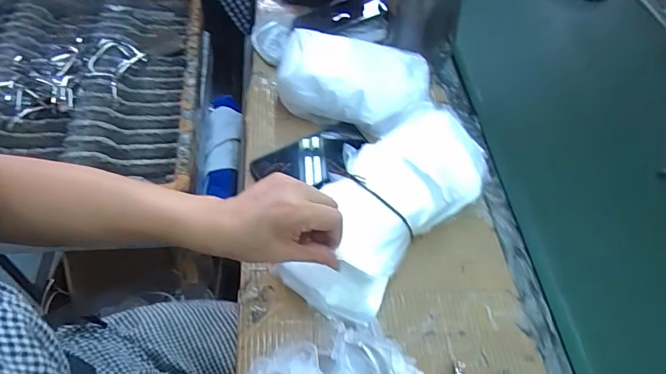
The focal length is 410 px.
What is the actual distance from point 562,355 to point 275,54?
581mm

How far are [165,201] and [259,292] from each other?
0.511ft

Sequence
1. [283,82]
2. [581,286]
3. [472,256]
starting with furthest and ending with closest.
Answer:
[581,286] > [283,82] > [472,256]

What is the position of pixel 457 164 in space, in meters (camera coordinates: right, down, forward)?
(0.158, -0.029, 0.519)

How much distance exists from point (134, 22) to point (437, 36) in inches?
24.94

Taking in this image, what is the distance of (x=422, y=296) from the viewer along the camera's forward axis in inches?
18.68

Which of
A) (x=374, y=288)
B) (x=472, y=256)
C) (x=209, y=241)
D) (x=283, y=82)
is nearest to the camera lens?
(x=209, y=241)

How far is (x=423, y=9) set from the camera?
2.177 ft

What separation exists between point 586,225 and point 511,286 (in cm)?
34.3

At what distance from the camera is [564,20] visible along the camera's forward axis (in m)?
0.89

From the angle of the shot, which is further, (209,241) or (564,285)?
(564,285)

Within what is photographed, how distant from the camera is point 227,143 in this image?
91.7 centimetres

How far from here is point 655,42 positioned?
0.84 metres

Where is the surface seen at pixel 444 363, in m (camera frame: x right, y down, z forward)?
(0.118, 0.187, 0.435)

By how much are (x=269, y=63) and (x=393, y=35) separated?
22.9 centimetres

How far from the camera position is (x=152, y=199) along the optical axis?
0.36 meters

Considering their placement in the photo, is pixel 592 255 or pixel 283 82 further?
pixel 592 255

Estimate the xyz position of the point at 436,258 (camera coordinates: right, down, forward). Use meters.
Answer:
(0.127, 0.087, 0.502)

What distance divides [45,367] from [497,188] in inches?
20.90

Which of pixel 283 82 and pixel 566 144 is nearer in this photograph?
pixel 283 82

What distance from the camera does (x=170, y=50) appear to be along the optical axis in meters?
0.83

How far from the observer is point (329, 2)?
0.75m

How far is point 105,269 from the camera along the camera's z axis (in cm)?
109.7
